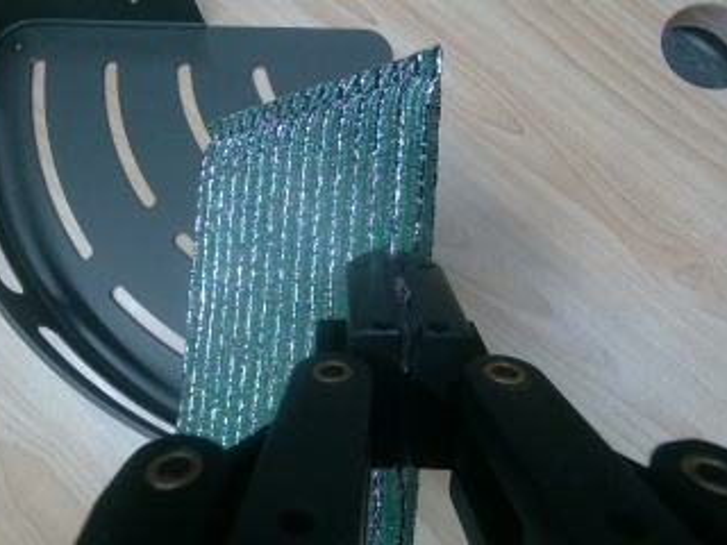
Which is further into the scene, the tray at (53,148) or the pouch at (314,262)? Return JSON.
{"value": "tray"}
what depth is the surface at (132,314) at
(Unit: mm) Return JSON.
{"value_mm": 234}
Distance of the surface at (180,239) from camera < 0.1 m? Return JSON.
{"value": false}
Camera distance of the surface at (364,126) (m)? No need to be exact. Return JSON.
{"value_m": 0.13}
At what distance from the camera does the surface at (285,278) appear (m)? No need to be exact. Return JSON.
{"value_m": 0.15}
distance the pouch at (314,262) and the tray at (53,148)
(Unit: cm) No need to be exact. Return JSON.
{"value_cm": 19}
